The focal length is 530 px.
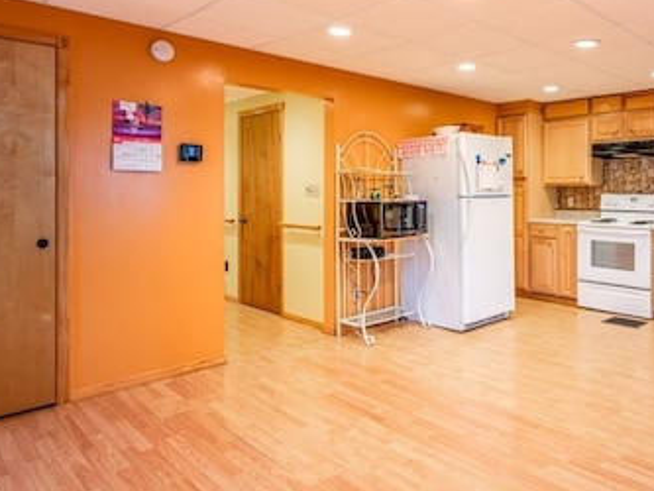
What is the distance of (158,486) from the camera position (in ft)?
8.57

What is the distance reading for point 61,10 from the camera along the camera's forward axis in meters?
3.40

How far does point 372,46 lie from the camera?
373cm

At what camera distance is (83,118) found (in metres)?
3.51

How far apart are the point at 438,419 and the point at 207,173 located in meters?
2.29

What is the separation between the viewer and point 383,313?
5.02m

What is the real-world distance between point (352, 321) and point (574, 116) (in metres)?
3.41

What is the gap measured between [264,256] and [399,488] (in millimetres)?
3708

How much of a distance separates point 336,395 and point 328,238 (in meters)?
1.64

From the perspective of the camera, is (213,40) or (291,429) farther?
(213,40)

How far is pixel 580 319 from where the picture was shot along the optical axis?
4889mm

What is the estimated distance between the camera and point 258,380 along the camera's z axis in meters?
3.82

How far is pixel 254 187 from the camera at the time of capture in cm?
587

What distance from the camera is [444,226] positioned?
4.71 metres

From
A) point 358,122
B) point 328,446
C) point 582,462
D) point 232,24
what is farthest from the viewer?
point 358,122

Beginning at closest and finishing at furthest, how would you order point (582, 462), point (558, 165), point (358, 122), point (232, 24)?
1. point (582, 462)
2. point (232, 24)
3. point (358, 122)
4. point (558, 165)

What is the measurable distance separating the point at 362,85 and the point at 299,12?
5.68 feet

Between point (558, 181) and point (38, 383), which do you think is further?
point (558, 181)

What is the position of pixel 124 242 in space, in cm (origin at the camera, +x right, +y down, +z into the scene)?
(-121, -4, 372)

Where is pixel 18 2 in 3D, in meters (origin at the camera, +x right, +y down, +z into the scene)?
(-1.67, -1.38, 3.28)

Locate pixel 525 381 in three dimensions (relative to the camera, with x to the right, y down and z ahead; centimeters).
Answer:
(132, 90, 340)

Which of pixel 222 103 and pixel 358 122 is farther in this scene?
pixel 358 122

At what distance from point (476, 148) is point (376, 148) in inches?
37.4
